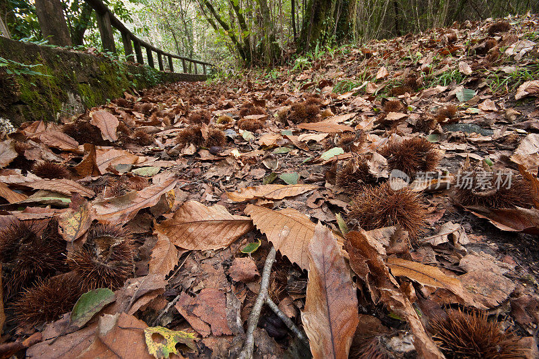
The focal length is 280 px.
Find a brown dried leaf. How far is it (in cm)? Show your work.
Position in the image: (203, 227)
Opposite edges: (155, 227), (252, 227)
Span in the image = 252 - 155 = 97 px
Actual span: about 9.6 cm
Distance = focal length * actual span / span in the image = 280 * 9.6 / 97 = 27.7 cm
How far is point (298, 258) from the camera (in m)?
0.228
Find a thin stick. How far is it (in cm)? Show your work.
Position in the image: (286, 320)
Opposite edges: (265, 297), (308, 346)
Span in the image = sqrt((308 - 265)^2 + (346 - 297)^2) = 65 px
Actual span: about 4.5 cm
Distance = focal length * actual span / span in the image = 280 * 4.5 / 65 = 19.4 cm
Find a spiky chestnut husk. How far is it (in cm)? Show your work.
Position in the image: (494, 192)
Opposite edges: (454, 191), (531, 193)
Span in the image = sqrt((531 - 454)^2 + (193 - 191)^2) = 77 px
Actual span: about 7.2 cm
Distance = focal length * actual span / span in the image = 280 * 7.2 / 77 = 26.2 cm
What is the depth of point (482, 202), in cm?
27.2
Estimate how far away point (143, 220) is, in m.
0.290
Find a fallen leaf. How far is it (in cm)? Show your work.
Position in the image: (285, 231)
Opposite edges: (248, 204), (308, 250)
Span in the image = sqrt((308 - 248)^2 + (250 - 204)^2) = 76 px
Actual span: about 6.9 cm
Distance = focal length * actual span / span in the image = 280 * 6.9 / 76 = 25.4 cm
